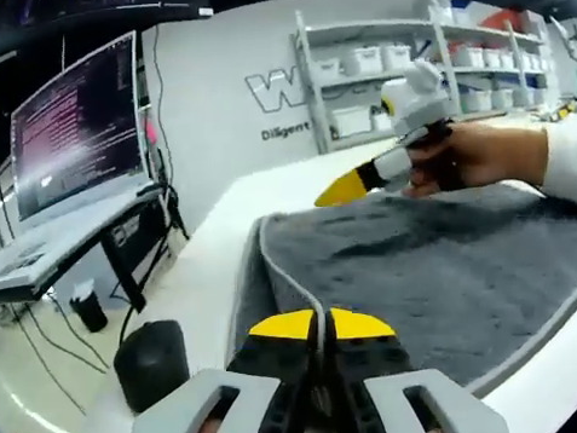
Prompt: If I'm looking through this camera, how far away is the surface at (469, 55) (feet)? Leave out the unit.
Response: 6.5

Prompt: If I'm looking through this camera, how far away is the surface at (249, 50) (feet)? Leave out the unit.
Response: 7.9

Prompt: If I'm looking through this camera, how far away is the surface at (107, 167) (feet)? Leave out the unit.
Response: 1.0

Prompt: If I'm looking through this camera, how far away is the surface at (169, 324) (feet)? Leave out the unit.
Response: 0.6

